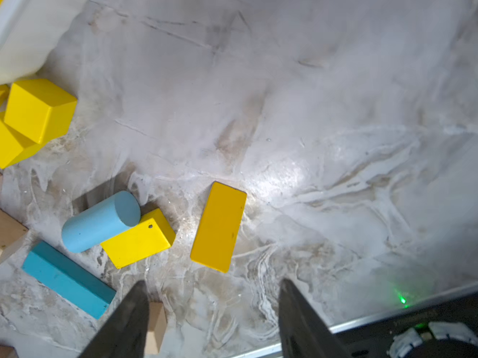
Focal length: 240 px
[request] If you packed items into a bag while scanning the picture left to right, would the teal block at (46, 265) go in after the yellow block at (220, 221)?
[reply] no
[request] If the arm must stay on the far side of the yellow block at (220, 221) from the teal block at (46, 265), which side of the yellow block at (220, 221) should it be on, right or left?
[reply] right
